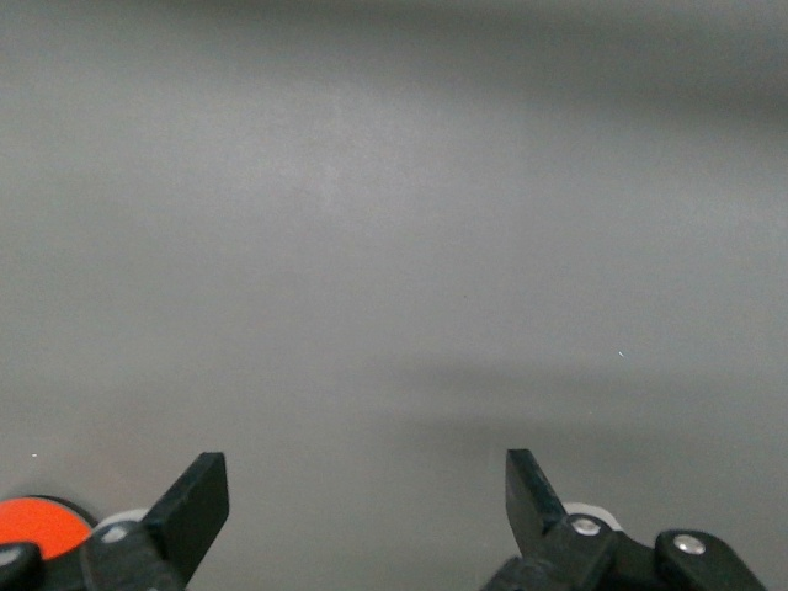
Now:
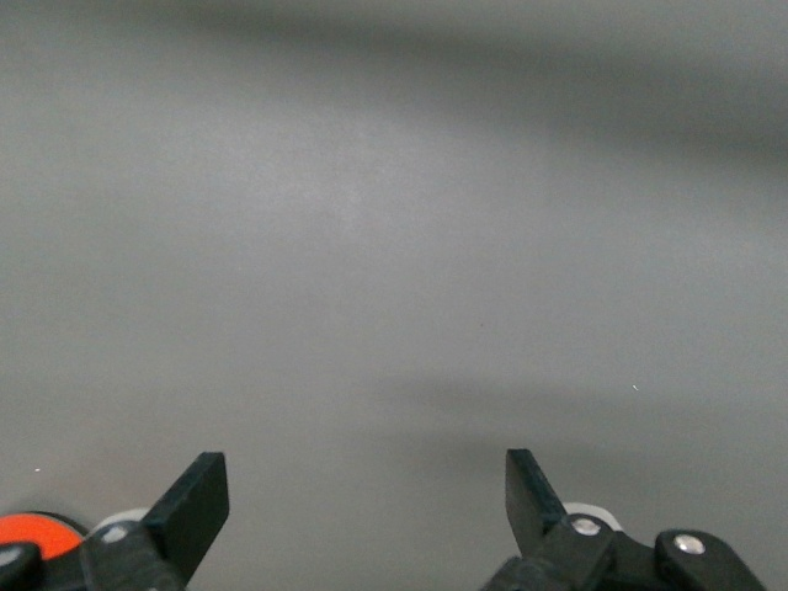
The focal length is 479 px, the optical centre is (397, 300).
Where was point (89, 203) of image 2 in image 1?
[68, 189]
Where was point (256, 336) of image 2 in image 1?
[241, 316]
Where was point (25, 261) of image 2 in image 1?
[8, 250]
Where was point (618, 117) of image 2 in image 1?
[597, 80]
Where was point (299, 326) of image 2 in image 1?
[283, 305]
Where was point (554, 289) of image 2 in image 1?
[537, 258]
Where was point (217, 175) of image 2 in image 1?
[194, 156]
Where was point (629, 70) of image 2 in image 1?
[607, 31]
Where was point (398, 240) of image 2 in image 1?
[378, 214]
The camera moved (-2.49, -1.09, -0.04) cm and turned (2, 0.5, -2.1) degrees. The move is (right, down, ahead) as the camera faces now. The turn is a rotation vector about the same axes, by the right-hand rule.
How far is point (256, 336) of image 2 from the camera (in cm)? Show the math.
Same point in image 1: (241, 316)
Lens distortion: small
Corrected for the turn = (241, 316) rotated by (-2, -0.5, 2.1) degrees = (235, 327)
Disparity in x = 235 - 256 = -21 px
Pixels from centre = 235 - 397 = -162 px
Depth = (focal length * move right - pixels from centre * move ahead) / disparity = (479 * (-2.49) - (-162) * (-0.04)) / (-21) = (-1192.71 - 6.48) / (-21) = -1199.19 / (-21) = 57.1 cm
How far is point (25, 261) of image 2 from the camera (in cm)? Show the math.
Same point in image 1: (8, 250)
Lens distortion: small
Corrected for the turn = (8, 250) rotated by (-2, -0.5, 2.1) degrees = (4, 252)
Disparity in x = 4 - 25 = -21 px
Pixels from centre = 4 - 397 = -393 px
Depth = (focal length * move right - pixels from centre * move ahead) / disparity = (479 * (-2.49) - (-393) * (-0.04)) / (-21) = (-1192.71 - 15.72) / (-21) = -1208.43 / (-21) = 57.5 cm
